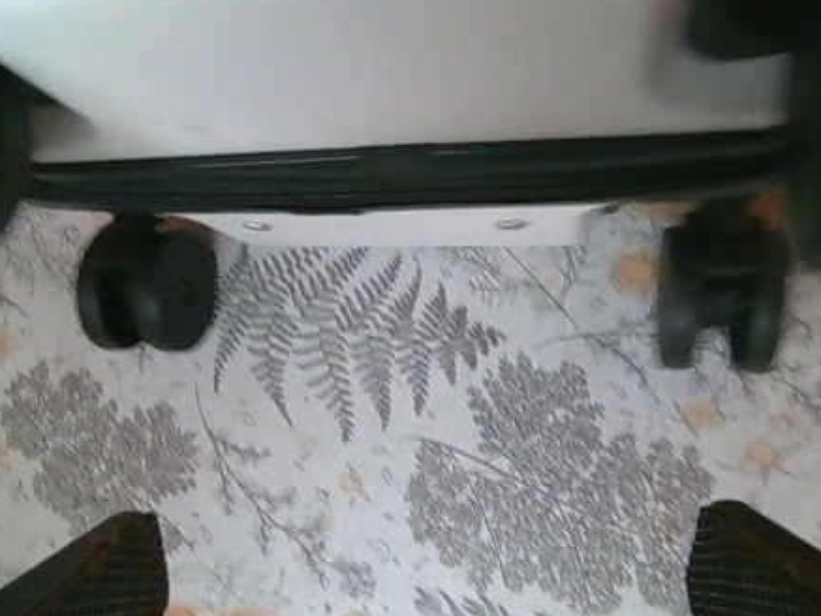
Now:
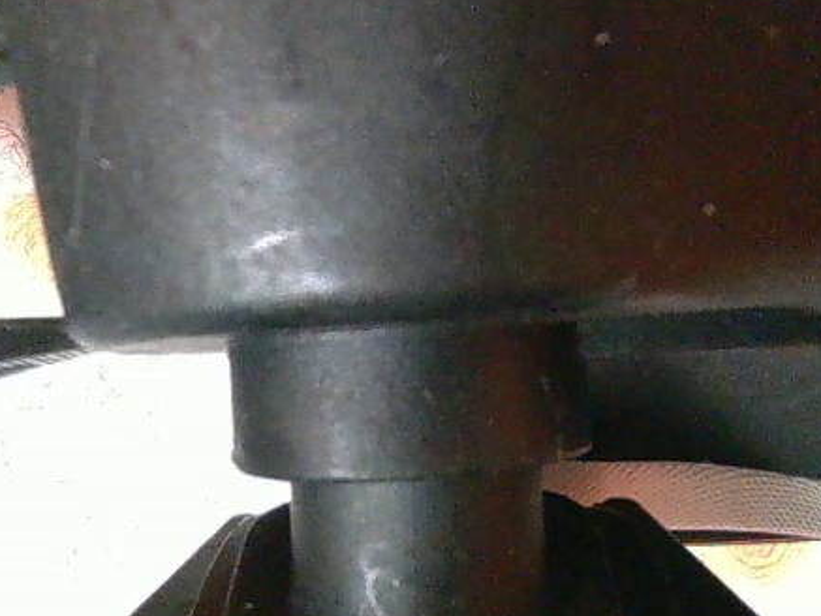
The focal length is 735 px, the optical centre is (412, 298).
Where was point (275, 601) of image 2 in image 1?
on the gripper
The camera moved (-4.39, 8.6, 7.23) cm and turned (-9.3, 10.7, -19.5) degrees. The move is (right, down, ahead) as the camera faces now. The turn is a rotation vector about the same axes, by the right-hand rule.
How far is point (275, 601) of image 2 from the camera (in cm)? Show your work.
Match in image 1: it moves with the camera, so can't triangulate
Depth by eye ~ 7.5 cm
